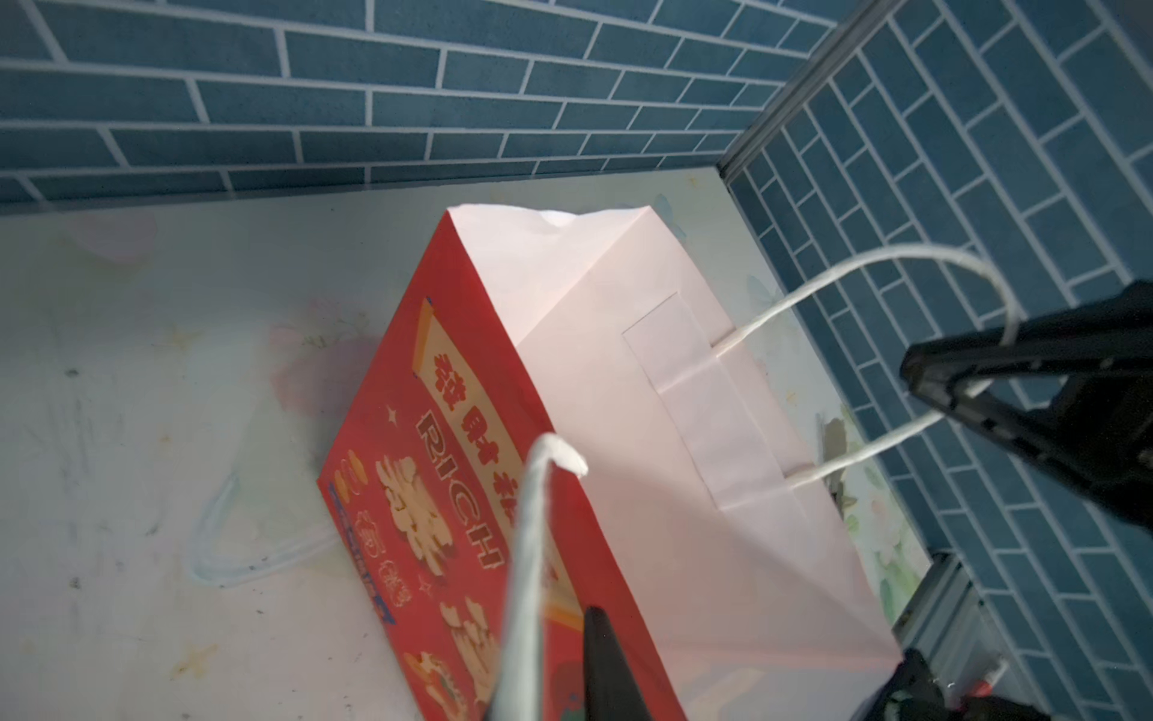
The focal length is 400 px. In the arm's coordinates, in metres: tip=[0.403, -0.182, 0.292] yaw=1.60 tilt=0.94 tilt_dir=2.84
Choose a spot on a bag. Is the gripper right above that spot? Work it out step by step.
Bag: pixel (526, 371)
Going straight down, the gripper lands at: (467, 606)
Offset right in the picture: about -0.008 m (measured parallel to the ground, though from here the point appears right of the landing spot)
Offset up in the picture: about 0.061 m
Picture right, in the arm's axes = (cos(yaw), sin(yaw)) = (cos(1.60), sin(1.60)) = (-0.029, 1.000)
Picture up, in the arm's axes = (-sin(yaw), cos(yaw)) = (-1.000, -0.029)
Move = offset right * picture right + offset up * picture up = -0.008 * (-0.029, 1.000) + 0.061 * (-1.000, -0.029) = (-0.061, -0.010) m
Target = tip + move = (0.403, -0.182) + (-0.061, -0.010) = (0.342, -0.192) m
Distance to move = sqrt((-0.061)^2 + (-0.010)^2) = 0.062 m
Lined up (within 0.02 m)? 0.062 >= 0.02, so no
